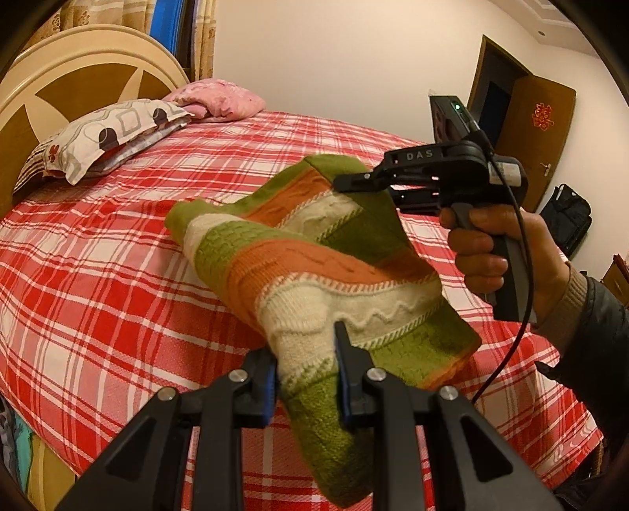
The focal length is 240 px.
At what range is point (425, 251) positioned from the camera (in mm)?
337

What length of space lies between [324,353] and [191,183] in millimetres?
417

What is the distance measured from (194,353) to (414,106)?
194.2 cm

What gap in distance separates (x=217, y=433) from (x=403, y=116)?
6.378ft

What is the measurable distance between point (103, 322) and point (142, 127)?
0.573 meters

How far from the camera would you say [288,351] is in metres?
0.093

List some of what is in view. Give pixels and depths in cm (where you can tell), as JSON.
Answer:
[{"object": "dark bag", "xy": [566, 216]}, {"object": "small knitted sweater", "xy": [315, 271]}, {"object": "brown door", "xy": [531, 138]}, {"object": "round headboard", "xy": [59, 79]}, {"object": "red plaid bed", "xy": [118, 275], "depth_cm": 21.1}, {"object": "pink pillow", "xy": [220, 98], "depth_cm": 72.3}]

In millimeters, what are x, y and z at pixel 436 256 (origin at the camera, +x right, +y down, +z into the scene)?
(200, -17, 333)

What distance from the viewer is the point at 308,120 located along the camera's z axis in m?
1.042

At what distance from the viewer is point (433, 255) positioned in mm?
334

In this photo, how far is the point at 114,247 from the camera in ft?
0.781

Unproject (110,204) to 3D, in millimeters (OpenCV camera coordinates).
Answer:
(-337, -107, 298)

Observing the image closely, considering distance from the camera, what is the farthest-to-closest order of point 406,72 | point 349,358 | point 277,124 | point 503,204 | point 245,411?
point 406,72
point 277,124
point 503,204
point 349,358
point 245,411

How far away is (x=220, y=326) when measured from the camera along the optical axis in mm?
202

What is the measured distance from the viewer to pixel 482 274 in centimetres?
15.2

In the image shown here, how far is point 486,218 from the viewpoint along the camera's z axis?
0.140 meters

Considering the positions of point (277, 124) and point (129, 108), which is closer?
point (129, 108)

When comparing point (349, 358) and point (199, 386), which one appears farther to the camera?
point (199, 386)
